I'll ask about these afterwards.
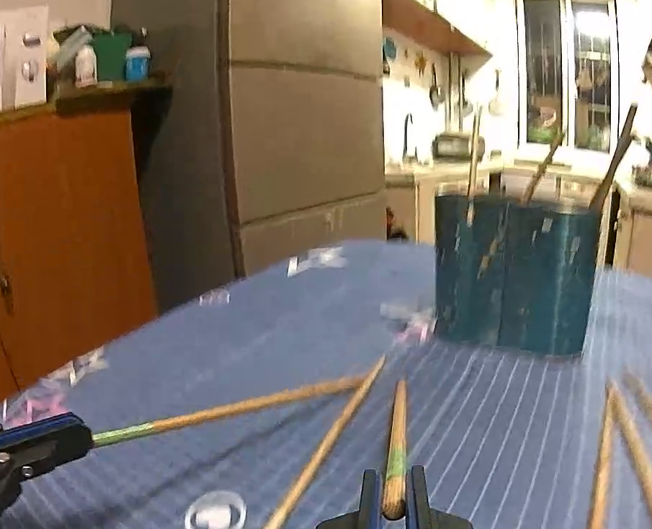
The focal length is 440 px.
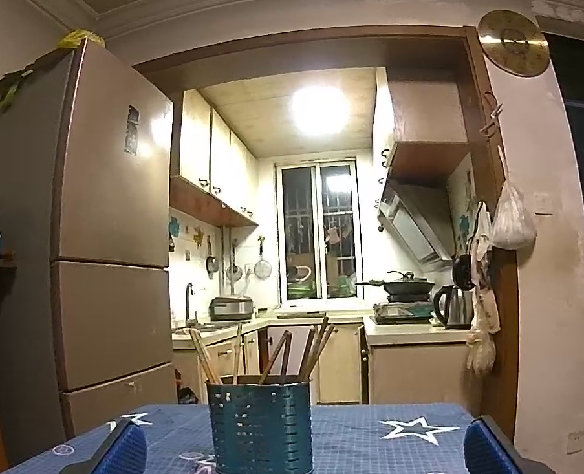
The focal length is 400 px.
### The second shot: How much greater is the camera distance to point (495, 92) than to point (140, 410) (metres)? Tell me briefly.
Looks like 0.616 metres.

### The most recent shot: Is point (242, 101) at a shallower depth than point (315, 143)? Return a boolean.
True

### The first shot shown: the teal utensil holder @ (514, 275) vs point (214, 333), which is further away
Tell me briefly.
Point (214, 333).

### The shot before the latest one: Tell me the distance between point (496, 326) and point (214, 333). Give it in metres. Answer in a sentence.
That's roughly 0.295 metres.

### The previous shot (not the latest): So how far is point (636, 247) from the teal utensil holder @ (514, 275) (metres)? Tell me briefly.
About 1.268 metres, straight-line.

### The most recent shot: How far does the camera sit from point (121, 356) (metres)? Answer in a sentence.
It's about 1.113 metres away.

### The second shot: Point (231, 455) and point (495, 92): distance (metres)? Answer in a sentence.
It comes to 1.644 metres.

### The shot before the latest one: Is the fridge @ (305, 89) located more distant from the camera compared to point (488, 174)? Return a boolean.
False

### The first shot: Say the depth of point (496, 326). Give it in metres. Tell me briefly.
Roughly 0.369 metres.

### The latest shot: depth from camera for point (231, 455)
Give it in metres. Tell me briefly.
Around 0.499 metres.

